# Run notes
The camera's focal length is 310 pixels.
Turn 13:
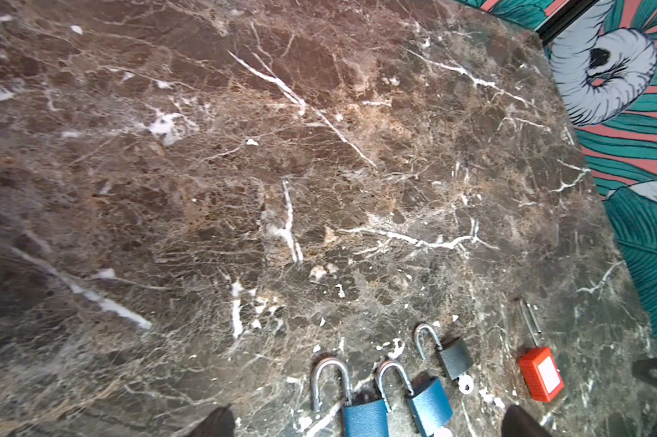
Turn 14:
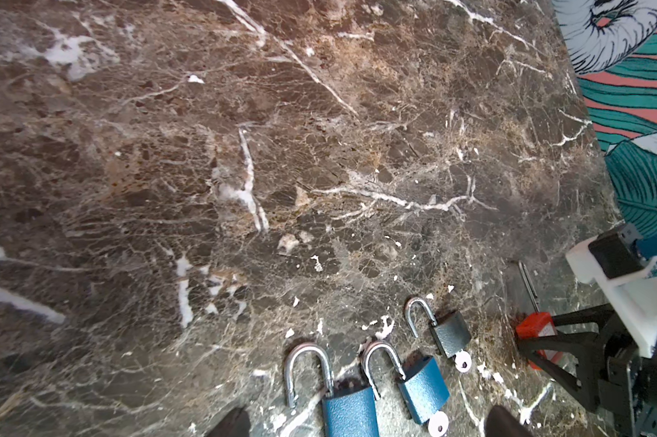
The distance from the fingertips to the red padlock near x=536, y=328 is 297 millimeters.
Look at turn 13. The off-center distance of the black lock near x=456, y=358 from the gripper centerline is 93 millimeters to the right.
